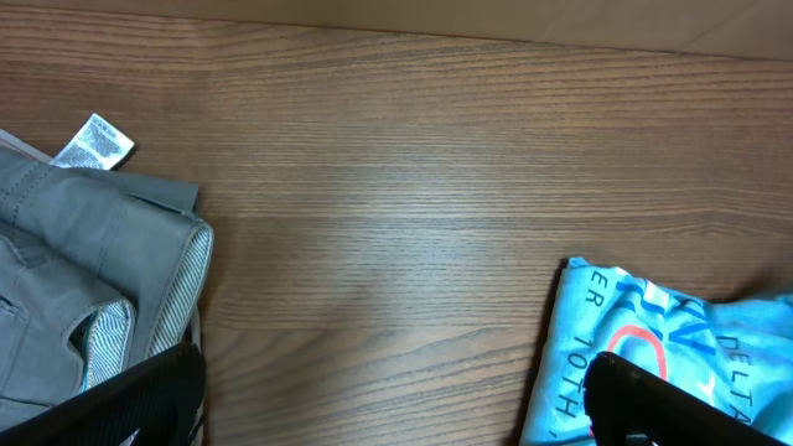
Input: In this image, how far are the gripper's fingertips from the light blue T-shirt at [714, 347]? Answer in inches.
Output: 13.4
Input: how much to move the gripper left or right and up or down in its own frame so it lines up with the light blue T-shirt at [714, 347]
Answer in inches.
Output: 9.9 to the right / 6.1 down
